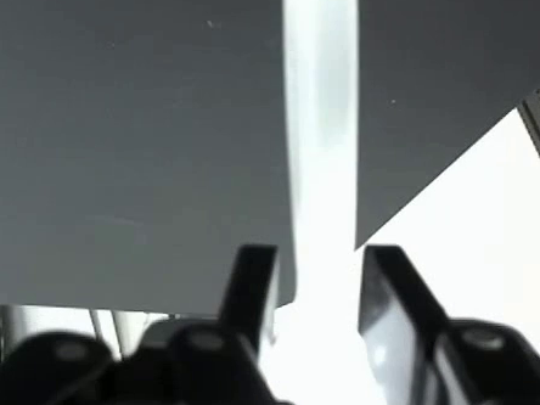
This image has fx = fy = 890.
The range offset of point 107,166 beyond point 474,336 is 14.4 inches.
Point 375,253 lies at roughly 6.4 inches from the camera.
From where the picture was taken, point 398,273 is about 6.1 inches away.
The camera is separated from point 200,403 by 4.3 inches.
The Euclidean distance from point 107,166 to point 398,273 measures 14.3 inches.
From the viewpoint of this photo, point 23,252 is 22.0 inches away.
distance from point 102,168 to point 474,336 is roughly 15.3 inches
